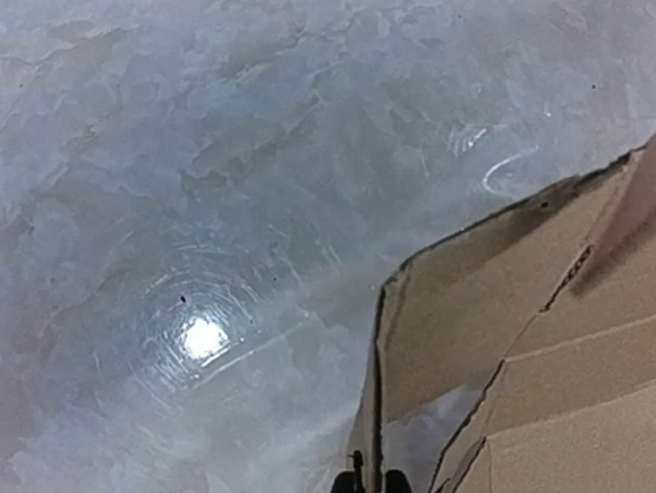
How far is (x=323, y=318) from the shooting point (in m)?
0.254

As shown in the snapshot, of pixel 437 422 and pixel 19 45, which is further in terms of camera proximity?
pixel 19 45

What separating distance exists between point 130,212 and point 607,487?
26.6 centimetres

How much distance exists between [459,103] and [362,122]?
0.055 meters

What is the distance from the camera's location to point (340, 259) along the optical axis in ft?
0.855

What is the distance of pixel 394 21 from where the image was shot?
296 mm

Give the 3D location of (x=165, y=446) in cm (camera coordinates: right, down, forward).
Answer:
(-7.4, 9.0, 23.4)

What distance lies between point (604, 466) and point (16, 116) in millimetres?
348

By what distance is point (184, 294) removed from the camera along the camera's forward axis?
251 millimetres

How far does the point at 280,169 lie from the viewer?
0.269m

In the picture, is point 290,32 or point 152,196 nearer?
point 152,196

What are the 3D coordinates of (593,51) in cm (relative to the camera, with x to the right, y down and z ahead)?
(16.4, -12.0, 30.4)

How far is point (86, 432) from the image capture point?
0.232 m

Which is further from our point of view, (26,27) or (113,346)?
(26,27)

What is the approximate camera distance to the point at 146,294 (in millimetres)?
249

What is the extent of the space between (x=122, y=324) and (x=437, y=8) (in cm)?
24.2

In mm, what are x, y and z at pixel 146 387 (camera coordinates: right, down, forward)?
(-82, 64, 239)

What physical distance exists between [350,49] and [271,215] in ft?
0.335

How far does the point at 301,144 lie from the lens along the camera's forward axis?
27.3 cm

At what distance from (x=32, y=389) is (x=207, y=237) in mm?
113

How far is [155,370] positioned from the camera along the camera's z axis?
0.793 feet
